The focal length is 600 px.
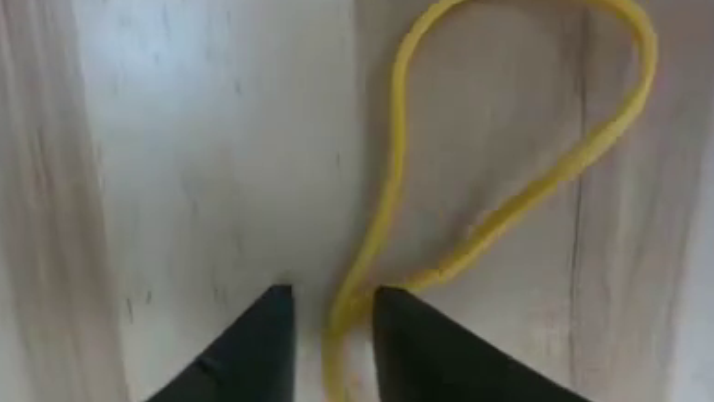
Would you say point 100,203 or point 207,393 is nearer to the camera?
point 207,393

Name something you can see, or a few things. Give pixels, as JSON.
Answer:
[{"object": "yellow rubber band", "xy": [495, 163]}]

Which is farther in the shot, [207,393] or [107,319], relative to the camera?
[107,319]

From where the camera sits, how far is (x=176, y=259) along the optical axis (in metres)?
0.088

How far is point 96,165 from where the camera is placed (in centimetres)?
8.3

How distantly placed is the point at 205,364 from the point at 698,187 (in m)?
0.076

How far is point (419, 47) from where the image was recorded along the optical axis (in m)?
0.084

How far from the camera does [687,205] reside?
95 mm

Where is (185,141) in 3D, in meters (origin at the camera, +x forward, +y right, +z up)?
(0.084, -0.025, 0.009)

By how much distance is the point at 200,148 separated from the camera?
0.084 metres

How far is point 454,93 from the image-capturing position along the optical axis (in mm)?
86

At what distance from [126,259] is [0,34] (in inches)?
1.40

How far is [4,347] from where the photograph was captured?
8.5 centimetres

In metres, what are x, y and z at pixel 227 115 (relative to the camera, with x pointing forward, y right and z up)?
(0.083, -0.018, 0.012)

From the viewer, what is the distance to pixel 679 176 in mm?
94

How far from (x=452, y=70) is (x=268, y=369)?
1.86 inches

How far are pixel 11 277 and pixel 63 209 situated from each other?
0.013m
